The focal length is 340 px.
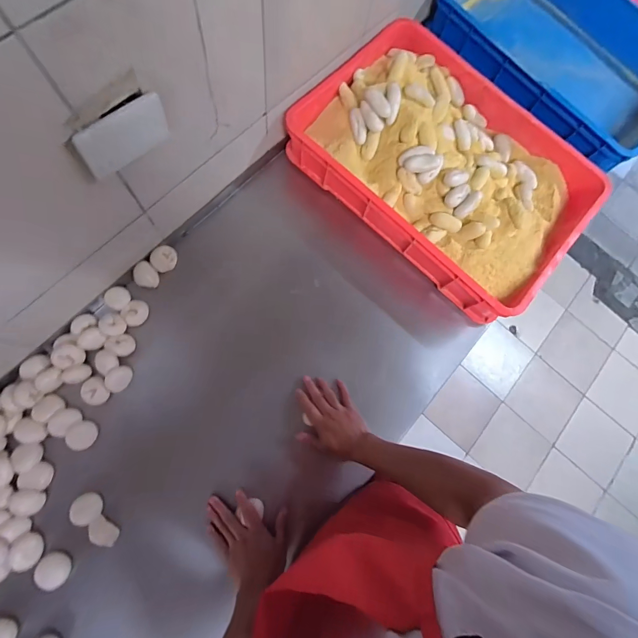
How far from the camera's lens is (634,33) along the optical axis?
92.2 centimetres

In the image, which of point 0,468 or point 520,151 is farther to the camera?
point 520,151

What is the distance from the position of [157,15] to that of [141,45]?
3.6cm

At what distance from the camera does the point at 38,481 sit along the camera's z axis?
0.589m

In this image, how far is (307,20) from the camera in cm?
54.6

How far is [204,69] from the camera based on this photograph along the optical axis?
0.471 metres

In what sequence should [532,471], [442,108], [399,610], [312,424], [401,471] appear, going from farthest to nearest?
[532,471] → [442,108] → [312,424] → [401,471] → [399,610]

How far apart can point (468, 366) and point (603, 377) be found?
69.6 cm

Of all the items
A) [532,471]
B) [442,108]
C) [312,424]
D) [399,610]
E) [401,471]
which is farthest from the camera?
[532,471]

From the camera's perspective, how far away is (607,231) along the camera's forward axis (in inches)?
73.02

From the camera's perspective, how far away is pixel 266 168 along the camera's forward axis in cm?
77.0

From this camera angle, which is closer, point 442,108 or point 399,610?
point 399,610

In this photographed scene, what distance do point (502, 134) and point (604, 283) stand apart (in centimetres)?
145.2

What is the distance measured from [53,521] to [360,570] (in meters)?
0.595

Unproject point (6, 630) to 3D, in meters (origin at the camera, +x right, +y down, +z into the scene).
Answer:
(-0.495, 0.493, 0.539)

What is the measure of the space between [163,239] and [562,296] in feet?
5.945

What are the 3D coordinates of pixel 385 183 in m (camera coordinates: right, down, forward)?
(0.136, -0.279, 0.701)

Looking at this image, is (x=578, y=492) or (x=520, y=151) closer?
(x=520, y=151)

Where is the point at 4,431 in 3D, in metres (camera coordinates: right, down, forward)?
(-0.543, 0.195, 0.589)

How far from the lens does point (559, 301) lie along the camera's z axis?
1679 mm

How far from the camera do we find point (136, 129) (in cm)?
44.7

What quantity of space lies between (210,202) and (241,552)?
2.164 feet

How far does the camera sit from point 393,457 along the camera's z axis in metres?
0.564
